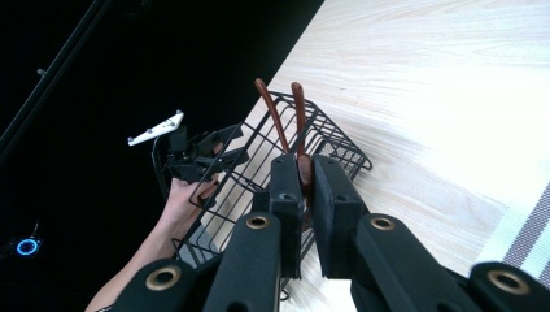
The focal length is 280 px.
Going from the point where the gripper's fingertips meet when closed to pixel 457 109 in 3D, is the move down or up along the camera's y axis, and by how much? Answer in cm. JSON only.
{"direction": "up", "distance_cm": 5.8}

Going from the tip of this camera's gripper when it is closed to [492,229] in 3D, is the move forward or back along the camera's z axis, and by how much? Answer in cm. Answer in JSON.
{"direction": "forward", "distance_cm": 12.9}

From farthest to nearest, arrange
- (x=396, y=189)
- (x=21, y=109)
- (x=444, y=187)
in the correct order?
(x=21, y=109) > (x=396, y=189) > (x=444, y=187)

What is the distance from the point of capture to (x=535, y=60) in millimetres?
282

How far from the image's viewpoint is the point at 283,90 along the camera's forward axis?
0.591 metres

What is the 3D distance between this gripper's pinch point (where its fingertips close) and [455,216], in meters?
0.229

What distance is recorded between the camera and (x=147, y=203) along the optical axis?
118.3 cm

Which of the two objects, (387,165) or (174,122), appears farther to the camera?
(174,122)

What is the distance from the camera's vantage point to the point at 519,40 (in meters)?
0.302

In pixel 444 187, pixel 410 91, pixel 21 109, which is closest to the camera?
pixel 444 187

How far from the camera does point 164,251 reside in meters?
0.454

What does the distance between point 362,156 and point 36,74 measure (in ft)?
3.150

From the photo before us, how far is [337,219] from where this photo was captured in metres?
0.073

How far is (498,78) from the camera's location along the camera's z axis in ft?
0.976

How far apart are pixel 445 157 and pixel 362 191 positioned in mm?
97

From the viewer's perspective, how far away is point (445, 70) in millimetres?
346

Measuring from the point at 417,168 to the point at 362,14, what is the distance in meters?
0.347

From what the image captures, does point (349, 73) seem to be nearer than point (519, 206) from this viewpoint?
No

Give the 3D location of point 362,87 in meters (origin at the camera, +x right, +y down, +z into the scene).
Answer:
(0.135, -0.104, 0.431)

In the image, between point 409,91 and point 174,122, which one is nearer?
point 409,91

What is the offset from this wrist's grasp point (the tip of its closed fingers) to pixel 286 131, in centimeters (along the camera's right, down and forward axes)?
(1.2, -5.0, 40.2)

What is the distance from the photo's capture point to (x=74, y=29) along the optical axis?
814mm

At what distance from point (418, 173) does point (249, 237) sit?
11.60 inches

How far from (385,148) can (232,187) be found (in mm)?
293

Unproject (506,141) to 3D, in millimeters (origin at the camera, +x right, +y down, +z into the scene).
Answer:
(220, -14, 265)

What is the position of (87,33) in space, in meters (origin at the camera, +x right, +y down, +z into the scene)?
(-0.538, -0.353, 0.805)

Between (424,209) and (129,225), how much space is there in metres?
1.208
